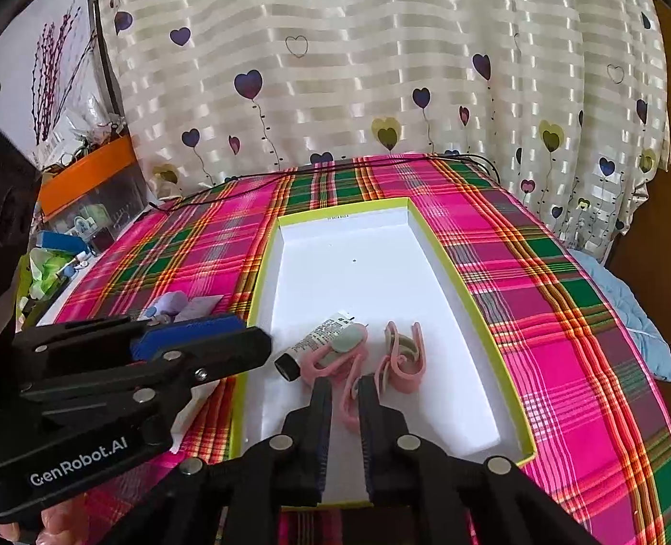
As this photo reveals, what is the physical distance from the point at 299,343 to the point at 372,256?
12.8cm

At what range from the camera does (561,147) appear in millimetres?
501

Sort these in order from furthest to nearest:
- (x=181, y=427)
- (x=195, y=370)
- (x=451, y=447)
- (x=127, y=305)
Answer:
1. (x=127, y=305)
2. (x=181, y=427)
3. (x=451, y=447)
4. (x=195, y=370)

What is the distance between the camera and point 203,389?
0.625 feet

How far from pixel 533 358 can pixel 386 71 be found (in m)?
0.570

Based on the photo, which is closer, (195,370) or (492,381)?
(195,370)

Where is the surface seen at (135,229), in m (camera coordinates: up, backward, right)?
(0.110, -0.546, -0.446)

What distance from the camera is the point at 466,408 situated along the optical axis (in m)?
0.153

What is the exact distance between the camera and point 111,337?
0.106 m

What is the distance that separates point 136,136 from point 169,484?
72.5 cm

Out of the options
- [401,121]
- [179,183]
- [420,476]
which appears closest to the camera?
[420,476]

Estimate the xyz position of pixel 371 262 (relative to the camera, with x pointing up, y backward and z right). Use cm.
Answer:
(1.0, -28.1, 3.4)

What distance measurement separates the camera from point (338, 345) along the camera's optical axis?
18.0cm

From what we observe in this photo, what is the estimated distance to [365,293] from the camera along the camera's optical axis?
0.249 meters

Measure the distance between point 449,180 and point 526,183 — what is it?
0.347m

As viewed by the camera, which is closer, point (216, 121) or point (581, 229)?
point (216, 121)

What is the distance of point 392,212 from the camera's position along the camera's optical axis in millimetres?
324

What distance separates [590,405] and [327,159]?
0.609 m

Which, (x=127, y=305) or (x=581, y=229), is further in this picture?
(x=581, y=229)

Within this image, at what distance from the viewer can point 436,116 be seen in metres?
0.546

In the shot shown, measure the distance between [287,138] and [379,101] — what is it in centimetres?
20.8

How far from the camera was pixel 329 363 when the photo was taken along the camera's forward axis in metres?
0.174

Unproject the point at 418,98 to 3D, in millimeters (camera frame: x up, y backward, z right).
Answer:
(368, -520, 166)
